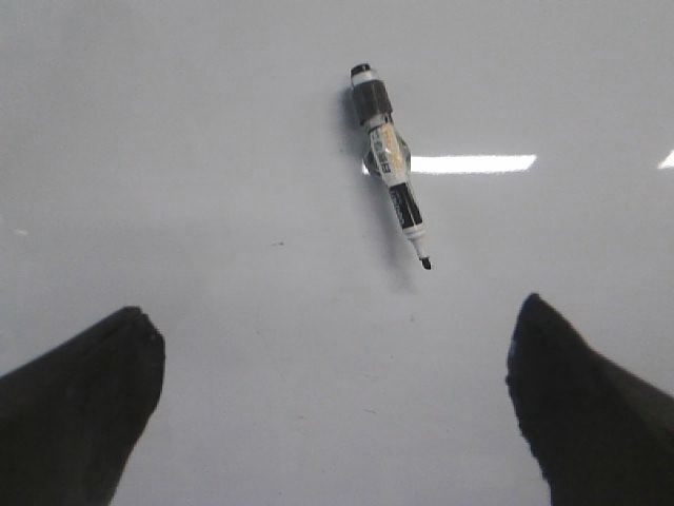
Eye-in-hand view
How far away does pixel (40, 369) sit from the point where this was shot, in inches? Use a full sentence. Judging by eye, pixel (40, 369) is 3.0 inches from the camera.
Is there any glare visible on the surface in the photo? Yes, bright reflections of light are visible on the glossy surface.
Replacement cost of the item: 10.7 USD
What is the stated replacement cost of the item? The stated replacement cost is 10.7 USD.
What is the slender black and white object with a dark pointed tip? It is a marker pen.
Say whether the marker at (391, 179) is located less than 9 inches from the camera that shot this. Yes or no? no
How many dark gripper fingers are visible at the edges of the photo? Two gripper fingers.
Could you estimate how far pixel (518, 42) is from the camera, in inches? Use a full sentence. The picture puts pixel (518, 42) at a depth of 13.8 inches.
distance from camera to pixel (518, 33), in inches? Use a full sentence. Looking through the camera, pixel (518, 33) is about 13.8 inches away.
